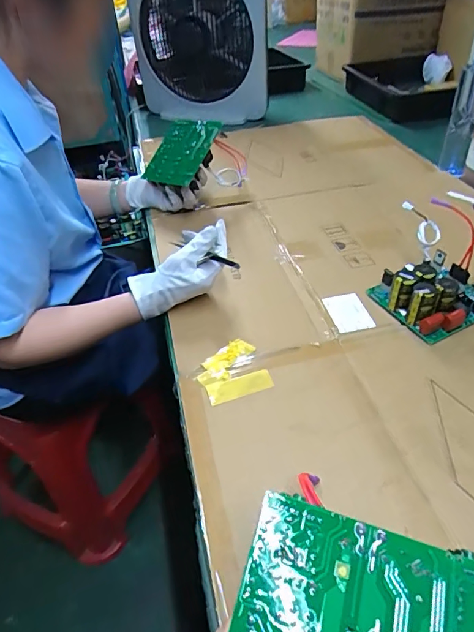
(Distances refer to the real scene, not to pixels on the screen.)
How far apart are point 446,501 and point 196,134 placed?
27.14 inches

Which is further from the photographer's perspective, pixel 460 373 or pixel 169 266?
pixel 169 266

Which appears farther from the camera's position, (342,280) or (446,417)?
(342,280)

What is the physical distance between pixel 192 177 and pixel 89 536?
0.87m

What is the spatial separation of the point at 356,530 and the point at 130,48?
2.79m

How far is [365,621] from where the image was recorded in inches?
10.21

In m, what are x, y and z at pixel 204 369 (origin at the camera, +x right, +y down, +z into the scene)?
(-0.038, 0.063, 0.528)

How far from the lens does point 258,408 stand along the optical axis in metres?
0.49

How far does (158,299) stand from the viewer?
58.6cm

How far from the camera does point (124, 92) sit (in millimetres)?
1545

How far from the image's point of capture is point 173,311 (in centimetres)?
61.4

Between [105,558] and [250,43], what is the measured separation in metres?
1.34

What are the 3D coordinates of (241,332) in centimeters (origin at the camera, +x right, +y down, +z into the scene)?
(0.6, 2.1, 58.7)

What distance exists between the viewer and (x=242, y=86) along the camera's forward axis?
123.1 cm

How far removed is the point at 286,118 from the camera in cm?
130.1

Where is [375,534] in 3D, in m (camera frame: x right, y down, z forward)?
(0.088, 0.138, 0.282)

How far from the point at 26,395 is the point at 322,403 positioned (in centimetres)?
47.9

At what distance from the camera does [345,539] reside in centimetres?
28.0

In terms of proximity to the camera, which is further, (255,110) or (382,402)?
(255,110)

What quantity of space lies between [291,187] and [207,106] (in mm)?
567

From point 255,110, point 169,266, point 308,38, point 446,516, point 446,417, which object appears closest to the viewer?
point 446,516

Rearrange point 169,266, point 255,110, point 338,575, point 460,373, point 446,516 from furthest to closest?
point 255,110 → point 169,266 → point 460,373 → point 446,516 → point 338,575

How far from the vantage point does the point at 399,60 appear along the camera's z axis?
4.835 feet
